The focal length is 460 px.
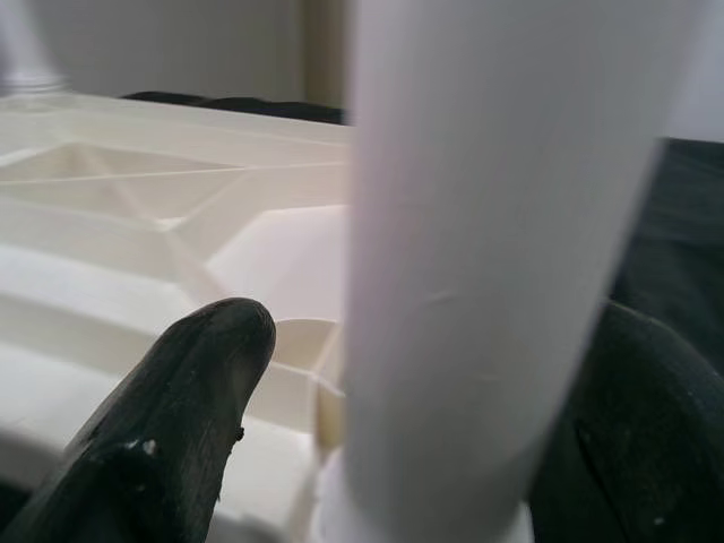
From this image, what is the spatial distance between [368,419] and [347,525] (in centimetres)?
2.9

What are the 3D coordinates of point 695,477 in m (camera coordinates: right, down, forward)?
(0.043, 0.027, 0.059)

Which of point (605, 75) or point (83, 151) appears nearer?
point (605, 75)

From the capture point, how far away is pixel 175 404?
63 millimetres

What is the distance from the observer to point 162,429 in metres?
0.06

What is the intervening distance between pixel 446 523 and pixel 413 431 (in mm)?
20

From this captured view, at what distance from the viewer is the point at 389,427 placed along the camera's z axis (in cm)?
6.7

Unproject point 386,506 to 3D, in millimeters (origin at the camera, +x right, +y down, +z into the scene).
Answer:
(4, 39, 74)

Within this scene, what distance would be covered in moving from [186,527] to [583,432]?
6.2 centimetres

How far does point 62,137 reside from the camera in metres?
0.40

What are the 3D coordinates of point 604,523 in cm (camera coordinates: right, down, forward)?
(3.6, 3.9, 6.8)

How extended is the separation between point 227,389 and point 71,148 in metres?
0.36

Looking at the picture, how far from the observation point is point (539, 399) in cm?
6.3

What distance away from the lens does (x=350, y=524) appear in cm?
8.3

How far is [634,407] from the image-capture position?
68 mm

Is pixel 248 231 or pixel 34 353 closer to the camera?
pixel 34 353

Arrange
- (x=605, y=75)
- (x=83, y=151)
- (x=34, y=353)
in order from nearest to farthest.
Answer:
(x=605, y=75) → (x=34, y=353) → (x=83, y=151)

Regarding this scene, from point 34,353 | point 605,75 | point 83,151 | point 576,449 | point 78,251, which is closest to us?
point 605,75

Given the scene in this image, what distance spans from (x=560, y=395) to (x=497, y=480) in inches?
0.63

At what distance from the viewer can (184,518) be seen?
0.06m

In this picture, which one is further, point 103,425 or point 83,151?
point 83,151

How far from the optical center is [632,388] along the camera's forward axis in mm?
69

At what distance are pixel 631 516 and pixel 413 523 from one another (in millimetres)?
32
